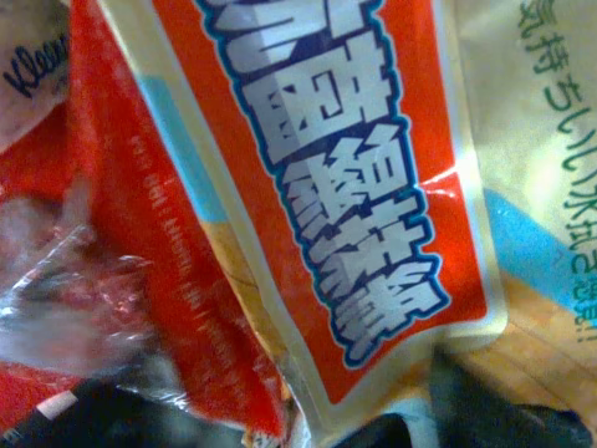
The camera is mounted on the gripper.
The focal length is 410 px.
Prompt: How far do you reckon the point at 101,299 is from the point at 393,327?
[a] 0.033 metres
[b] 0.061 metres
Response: b

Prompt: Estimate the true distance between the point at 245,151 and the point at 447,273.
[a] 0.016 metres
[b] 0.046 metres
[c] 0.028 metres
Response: b

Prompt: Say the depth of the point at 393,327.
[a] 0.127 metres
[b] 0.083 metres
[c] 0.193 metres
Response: b

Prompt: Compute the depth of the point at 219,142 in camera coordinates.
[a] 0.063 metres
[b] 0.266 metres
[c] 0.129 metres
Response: a

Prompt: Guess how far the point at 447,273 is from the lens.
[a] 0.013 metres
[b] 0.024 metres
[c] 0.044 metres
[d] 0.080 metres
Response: d

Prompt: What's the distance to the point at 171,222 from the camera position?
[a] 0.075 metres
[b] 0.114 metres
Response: a

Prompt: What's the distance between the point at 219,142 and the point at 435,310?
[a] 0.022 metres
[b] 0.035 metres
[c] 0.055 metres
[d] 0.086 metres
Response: c

